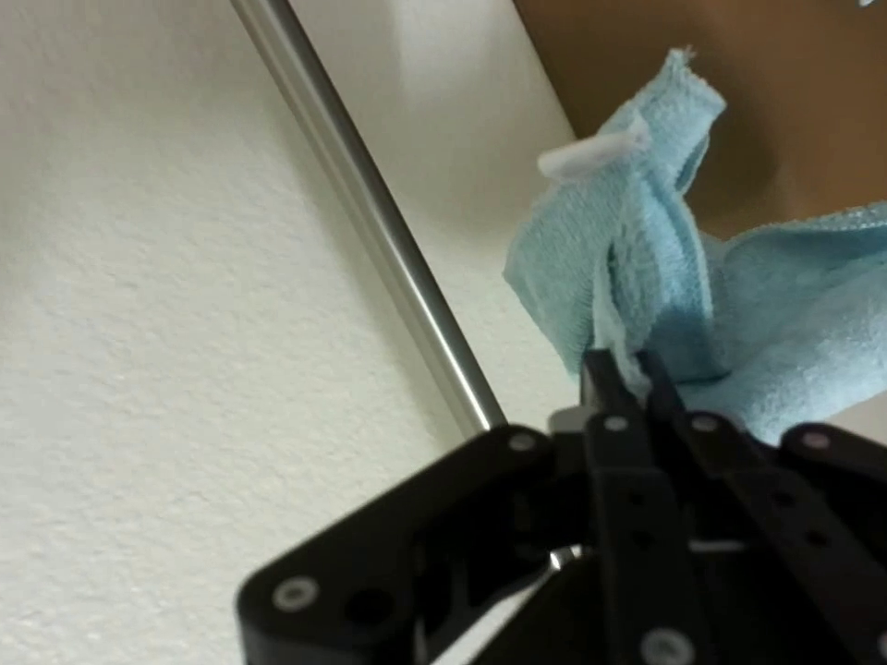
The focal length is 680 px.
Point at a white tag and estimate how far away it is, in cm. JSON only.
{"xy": [588, 155], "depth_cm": 16.0}
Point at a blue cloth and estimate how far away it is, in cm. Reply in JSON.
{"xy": [833, 313], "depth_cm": 17.2}
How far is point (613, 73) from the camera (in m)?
0.451
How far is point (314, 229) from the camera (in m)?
0.325
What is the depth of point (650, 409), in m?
0.147
